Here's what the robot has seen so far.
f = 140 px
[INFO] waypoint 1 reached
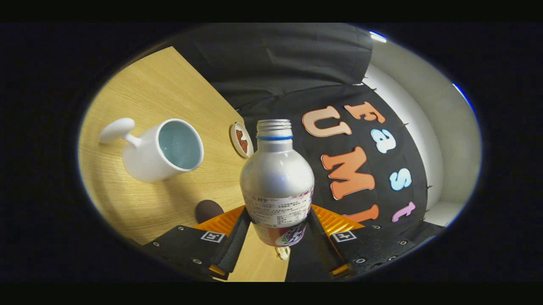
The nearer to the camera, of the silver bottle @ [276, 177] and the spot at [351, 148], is the silver bottle @ [276, 177].
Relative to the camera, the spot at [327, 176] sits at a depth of 0.720 m.
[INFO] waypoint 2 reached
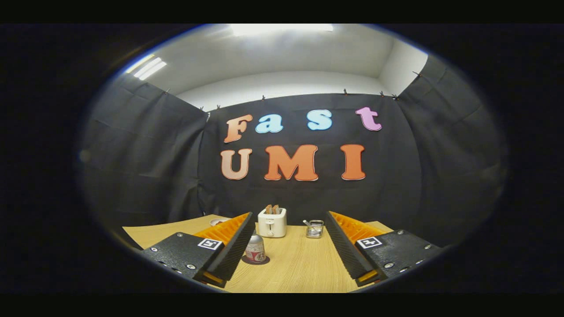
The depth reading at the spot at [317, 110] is 0.972 m.
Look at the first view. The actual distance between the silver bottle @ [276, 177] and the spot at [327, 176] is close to 0.694 m.
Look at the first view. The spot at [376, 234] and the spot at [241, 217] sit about 0.112 m from each other.
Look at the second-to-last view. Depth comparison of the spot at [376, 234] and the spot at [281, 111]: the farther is the spot at [281, 111].
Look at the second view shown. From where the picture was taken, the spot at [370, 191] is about 0.815 m away.
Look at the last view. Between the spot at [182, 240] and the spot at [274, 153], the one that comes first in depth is the spot at [182, 240].
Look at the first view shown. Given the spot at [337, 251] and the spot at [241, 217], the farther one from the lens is the spot at [241, 217].
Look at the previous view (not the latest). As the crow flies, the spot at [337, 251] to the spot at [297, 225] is 0.058 m.
